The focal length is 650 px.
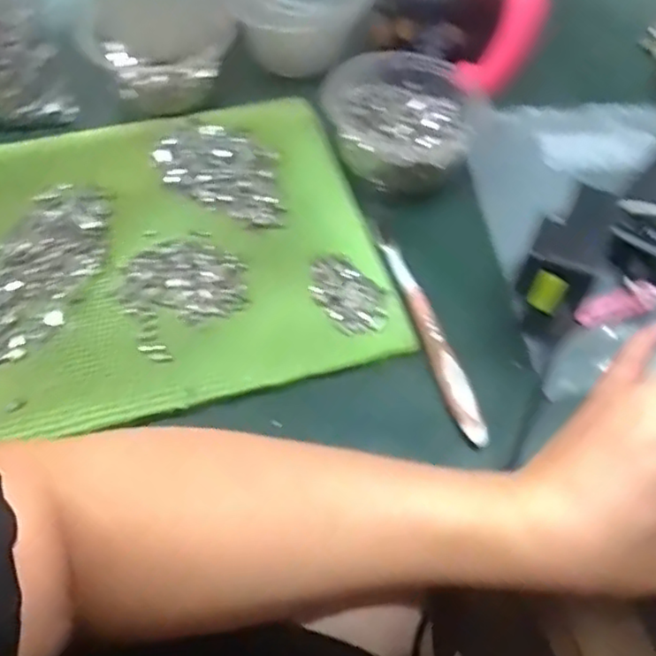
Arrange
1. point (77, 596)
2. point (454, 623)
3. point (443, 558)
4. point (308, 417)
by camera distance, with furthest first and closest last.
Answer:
point (454, 623) → point (308, 417) → point (443, 558) → point (77, 596)

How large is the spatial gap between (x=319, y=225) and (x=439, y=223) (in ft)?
0.31

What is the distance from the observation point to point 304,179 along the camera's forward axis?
0.50 meters

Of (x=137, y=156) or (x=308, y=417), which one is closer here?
(x=308, y=417)

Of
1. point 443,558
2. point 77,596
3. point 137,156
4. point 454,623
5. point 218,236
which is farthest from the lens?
point 454,623

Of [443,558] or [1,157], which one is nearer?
[443,558]

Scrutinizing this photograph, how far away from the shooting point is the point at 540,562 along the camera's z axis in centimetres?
26.0

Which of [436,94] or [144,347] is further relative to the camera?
[436,94]

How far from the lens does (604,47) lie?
0.63m

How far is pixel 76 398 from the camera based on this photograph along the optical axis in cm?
38.0

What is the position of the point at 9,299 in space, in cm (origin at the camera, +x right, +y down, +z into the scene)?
(-20.5, -1.8, 42.0)

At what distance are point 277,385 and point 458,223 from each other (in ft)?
0.65

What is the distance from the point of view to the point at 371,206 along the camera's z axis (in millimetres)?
501

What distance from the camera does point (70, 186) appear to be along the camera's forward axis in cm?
48.0

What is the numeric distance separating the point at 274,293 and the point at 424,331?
101 millimetres

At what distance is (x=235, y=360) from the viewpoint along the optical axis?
0.40 m

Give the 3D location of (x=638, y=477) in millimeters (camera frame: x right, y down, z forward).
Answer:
(118, 57, 250)

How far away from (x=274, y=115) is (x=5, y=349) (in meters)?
0.28

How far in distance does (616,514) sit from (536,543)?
0.108ft

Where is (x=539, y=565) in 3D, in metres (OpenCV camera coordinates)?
(0.084, 0.095, 0.261)

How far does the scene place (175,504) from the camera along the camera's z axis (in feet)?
0.86

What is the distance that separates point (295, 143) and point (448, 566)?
1.179ft

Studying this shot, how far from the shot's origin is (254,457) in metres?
0.28
